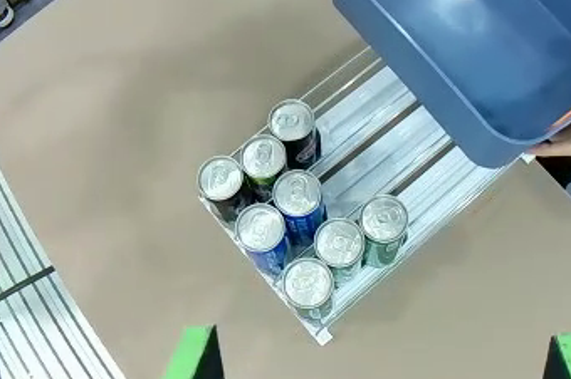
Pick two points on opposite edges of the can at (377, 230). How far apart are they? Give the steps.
Actual size ≈ 4.3 cm
Endpoints: (363, 230), (405, 230)
Size in pixels = 405 − 363 = 42 px
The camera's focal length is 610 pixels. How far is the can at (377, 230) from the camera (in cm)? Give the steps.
Distance = focal length × actual size ÷ size in pixels = 610 × 4.3 ÷ 42 = 62.5 cm
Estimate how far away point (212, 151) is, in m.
0.789
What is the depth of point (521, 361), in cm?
70.8
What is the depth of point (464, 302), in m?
0.732
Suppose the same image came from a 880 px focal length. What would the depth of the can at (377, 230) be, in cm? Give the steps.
Distance = focal length × actual size ÷ size in pixels = 880 × 4.3 ÷ 42 = 90.1 cm
